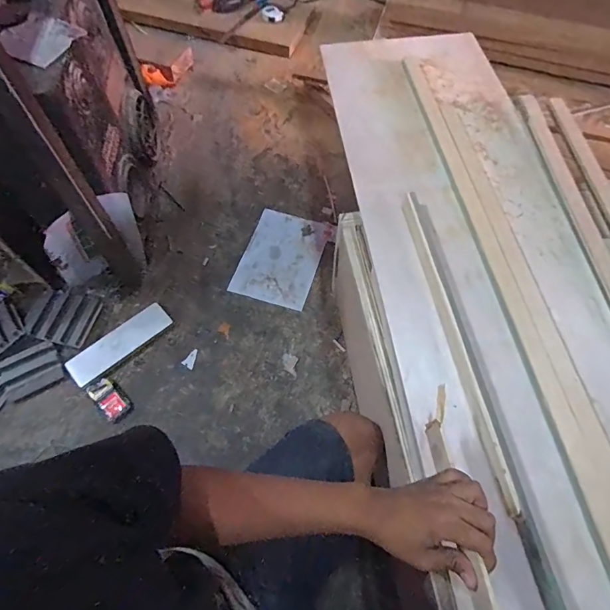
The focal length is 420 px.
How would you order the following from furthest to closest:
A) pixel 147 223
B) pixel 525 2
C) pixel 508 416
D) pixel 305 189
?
pixel 525 2, pixel 305 189, pixel 147 223, pixel 508 416

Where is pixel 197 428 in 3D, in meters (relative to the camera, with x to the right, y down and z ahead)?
(-0.232, 0.265, 0.904)

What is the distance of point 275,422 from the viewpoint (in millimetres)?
928

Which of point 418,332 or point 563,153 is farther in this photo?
point 563,153

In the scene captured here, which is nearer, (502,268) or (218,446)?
(502,268)

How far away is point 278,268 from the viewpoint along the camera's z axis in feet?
3.63

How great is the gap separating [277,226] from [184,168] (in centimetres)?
35.6

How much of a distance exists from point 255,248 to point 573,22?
1.27 m

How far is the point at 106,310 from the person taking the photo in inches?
40.07

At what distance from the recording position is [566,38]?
1.38m

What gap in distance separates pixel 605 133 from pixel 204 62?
1354mm

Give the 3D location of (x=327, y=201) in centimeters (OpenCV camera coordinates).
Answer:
(6.4, -29.6, 120.5)

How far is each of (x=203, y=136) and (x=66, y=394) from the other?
85.9 cm

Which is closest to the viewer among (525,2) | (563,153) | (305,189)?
(563,153)

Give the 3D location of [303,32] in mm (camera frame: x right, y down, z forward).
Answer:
(-6, -985, 1521)

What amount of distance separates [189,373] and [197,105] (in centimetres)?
91.6

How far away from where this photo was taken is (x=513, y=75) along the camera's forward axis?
146.8 centimetres

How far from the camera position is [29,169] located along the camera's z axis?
81.3cm

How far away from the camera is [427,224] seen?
0.77m

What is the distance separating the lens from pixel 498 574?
52.6cm

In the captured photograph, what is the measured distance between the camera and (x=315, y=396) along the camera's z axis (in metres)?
0.96

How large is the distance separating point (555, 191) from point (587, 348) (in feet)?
1.10
